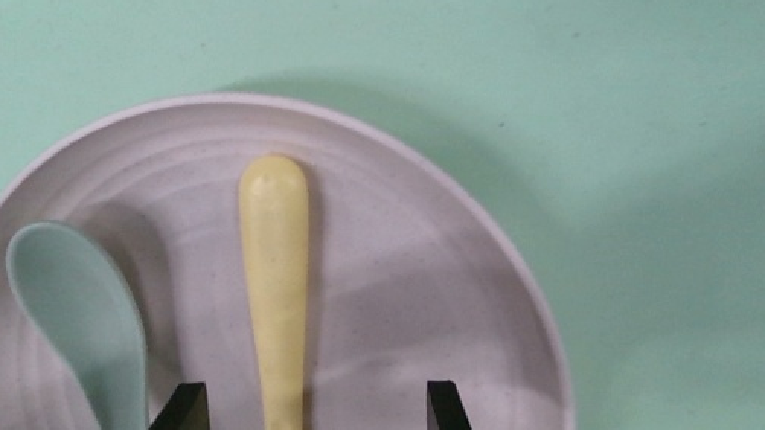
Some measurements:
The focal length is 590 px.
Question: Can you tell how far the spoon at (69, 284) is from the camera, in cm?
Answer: Roughly 18.7 cm.

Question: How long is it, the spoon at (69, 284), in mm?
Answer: Somewhere around 73 mm.

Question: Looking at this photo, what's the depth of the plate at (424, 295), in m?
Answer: 0.189 m, roughly.

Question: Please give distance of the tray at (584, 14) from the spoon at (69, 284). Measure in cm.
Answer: I'd say 17.9 cm.

